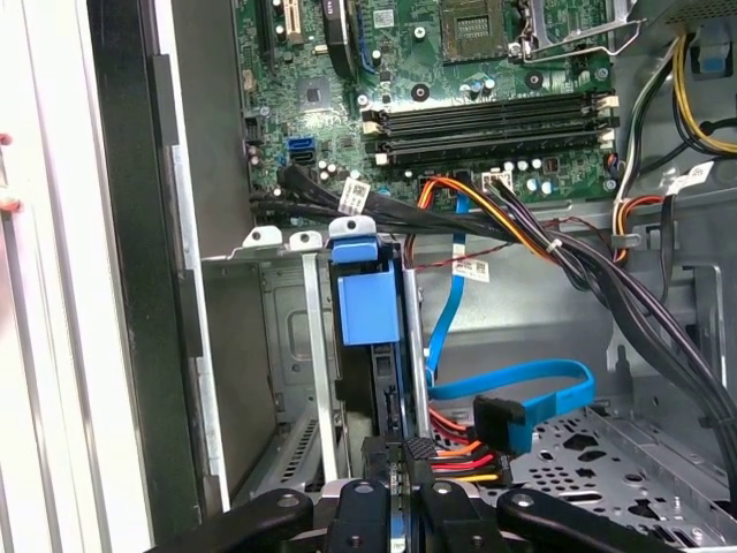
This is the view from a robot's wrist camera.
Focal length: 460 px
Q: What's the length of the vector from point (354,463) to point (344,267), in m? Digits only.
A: 0.078
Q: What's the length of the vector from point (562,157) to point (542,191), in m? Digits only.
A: 0.028
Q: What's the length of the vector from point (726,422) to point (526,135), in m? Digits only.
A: 0.193
